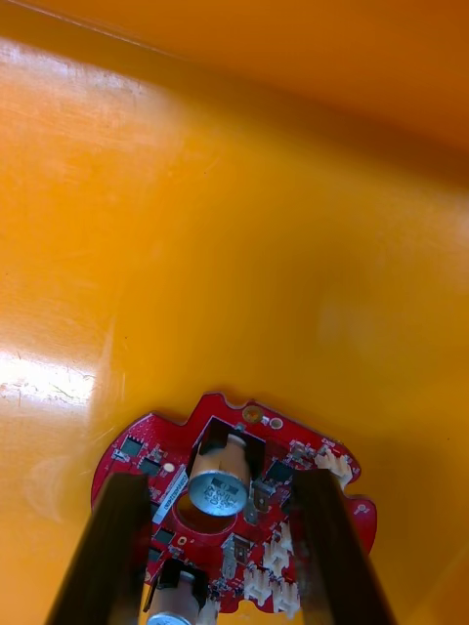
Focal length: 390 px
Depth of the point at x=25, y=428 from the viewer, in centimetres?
approximately 11.8 centimetres
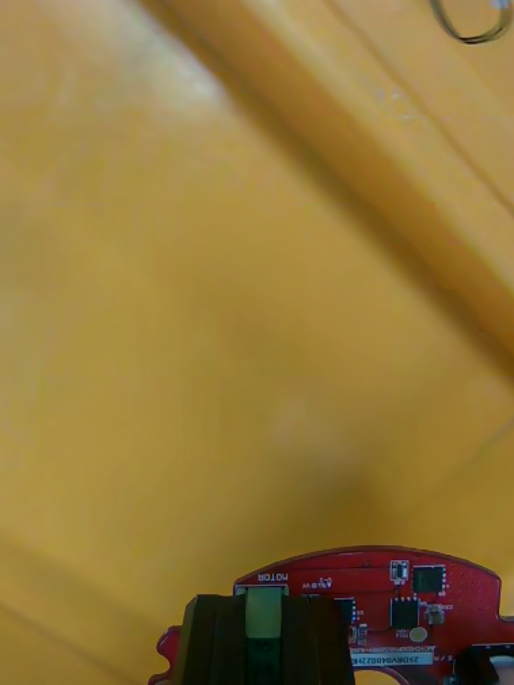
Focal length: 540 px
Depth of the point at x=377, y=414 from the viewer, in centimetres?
approximately 24.5 centimetres
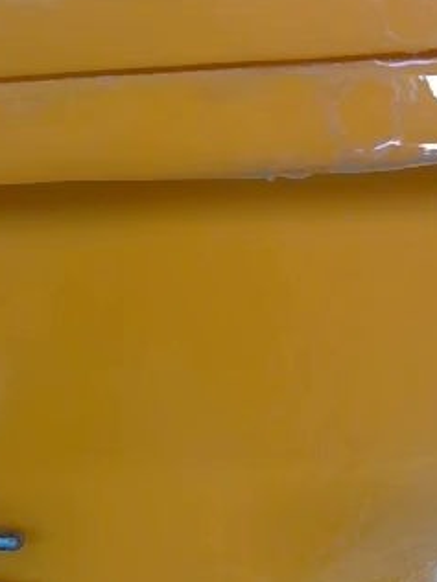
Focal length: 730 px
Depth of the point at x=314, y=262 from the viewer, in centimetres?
approximately 18.6 centimetres
